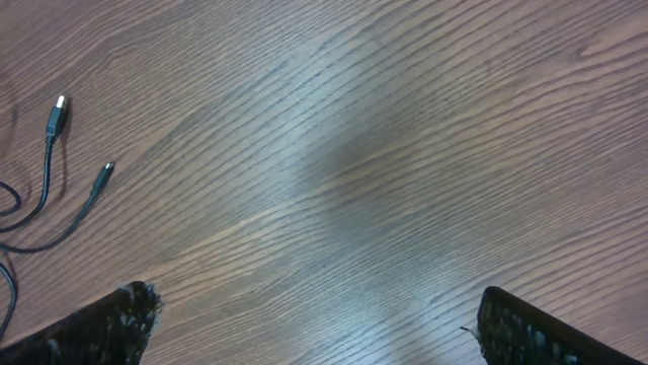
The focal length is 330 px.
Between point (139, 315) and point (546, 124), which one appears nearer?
point (139, 315)

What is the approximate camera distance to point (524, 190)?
12.63 inches

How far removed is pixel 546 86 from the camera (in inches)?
11.97

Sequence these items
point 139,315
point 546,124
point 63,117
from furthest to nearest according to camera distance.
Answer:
point 63,117 > point 546,124 > point 139,315

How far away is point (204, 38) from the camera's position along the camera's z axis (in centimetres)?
31.4

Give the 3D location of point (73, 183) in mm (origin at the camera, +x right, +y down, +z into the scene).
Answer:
(-264, 2, 346)

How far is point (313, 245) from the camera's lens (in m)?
0.343

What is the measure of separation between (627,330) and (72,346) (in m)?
0.474

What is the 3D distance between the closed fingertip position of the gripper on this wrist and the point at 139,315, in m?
0.049

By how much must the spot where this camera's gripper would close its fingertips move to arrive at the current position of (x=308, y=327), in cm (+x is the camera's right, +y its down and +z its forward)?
(-1.4, 12.6, 26.4)

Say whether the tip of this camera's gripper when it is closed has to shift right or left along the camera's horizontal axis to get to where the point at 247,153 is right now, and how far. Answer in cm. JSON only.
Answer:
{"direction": "left", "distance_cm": 7.4}

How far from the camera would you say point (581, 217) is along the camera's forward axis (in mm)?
322

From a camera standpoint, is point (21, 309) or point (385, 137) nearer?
point (385, 137)

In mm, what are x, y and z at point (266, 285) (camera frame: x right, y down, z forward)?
(-58, 112, 353)

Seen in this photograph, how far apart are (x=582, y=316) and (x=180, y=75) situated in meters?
0.479

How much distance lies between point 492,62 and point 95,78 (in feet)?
1.269

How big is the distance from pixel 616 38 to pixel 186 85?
15.78 inches

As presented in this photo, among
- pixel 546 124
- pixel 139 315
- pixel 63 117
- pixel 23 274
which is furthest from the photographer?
pixel 23 274

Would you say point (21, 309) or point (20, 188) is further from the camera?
point (21, 309)

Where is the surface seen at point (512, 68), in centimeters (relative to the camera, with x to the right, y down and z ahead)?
(17.8, -10.5, 30.3)

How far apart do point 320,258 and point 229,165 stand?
13.4cm

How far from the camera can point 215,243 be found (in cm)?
34.9

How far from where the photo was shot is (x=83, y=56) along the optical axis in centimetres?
32.4

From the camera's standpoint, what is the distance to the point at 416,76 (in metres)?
0.309

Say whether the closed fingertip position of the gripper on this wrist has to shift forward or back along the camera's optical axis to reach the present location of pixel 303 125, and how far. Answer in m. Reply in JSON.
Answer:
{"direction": "forward", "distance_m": 0.228}

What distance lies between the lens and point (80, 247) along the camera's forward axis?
14.10 inches

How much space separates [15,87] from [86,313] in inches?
15.45
